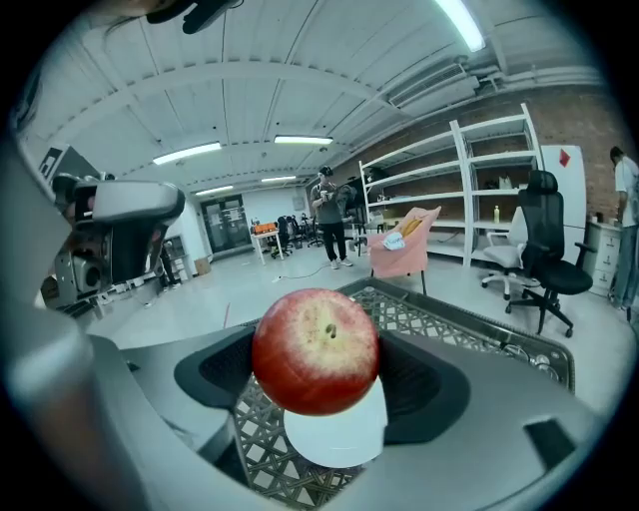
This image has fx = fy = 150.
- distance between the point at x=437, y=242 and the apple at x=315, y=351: 2.9 meters
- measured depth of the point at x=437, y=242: 2.1 meters
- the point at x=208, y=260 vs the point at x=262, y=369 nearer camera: the point at x=262, y=369
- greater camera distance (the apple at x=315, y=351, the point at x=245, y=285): the point at x=245, y=285
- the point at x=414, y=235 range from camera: 1.1 meters
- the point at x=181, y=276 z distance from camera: 3.1 meters
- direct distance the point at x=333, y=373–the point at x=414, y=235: 1.3 meters
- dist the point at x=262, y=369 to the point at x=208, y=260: 4.7 meters
